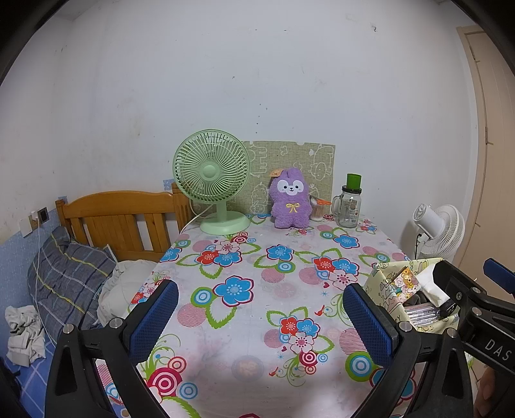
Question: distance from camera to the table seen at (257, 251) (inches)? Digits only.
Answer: 21.0

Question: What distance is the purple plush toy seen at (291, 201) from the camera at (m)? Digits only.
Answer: 0.647

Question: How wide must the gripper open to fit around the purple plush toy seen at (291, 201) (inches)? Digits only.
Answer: 5.1

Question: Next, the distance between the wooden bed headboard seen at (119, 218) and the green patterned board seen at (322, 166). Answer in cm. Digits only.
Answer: 92.1

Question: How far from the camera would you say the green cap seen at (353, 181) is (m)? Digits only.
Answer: 0.604

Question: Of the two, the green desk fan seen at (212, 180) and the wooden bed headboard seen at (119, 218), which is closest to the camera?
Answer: green desk fan

